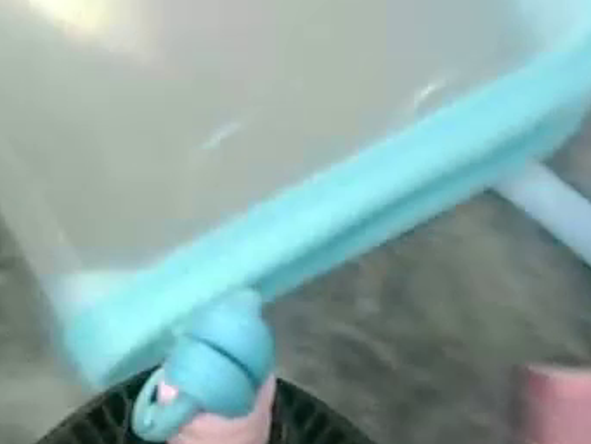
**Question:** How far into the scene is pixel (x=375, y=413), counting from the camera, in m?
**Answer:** The depth is 0.18 metres.

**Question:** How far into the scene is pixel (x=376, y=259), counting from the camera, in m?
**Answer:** The depth is 0.18 metres.

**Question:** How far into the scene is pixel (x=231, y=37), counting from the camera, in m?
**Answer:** The depth is 0.18 metres.

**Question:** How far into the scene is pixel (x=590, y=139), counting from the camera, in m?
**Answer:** The depth is 0.19 metres.

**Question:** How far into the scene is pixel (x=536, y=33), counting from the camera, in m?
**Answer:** The depth is 0.19 metres.

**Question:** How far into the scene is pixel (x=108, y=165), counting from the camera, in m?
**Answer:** The depth is 0.17 metres.

